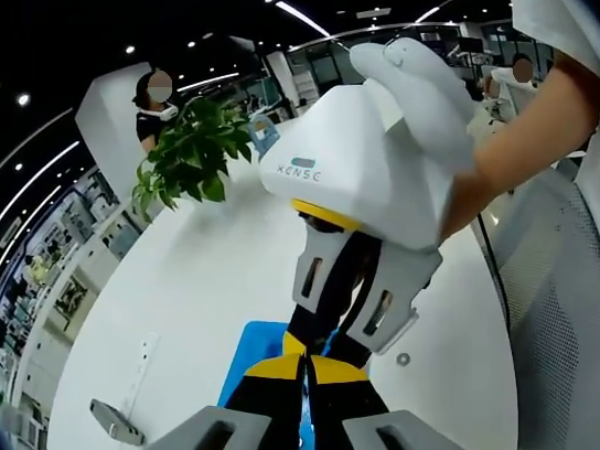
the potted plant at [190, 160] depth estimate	47.9 cm
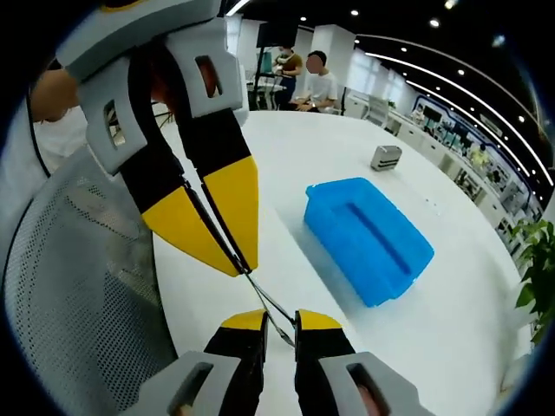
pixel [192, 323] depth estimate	14.8 cm
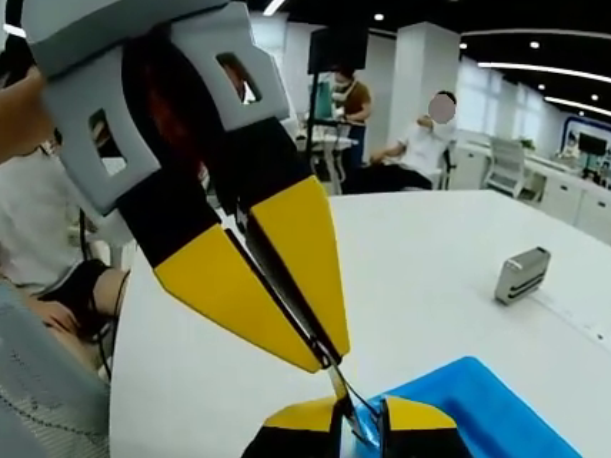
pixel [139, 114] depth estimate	7.8 cm
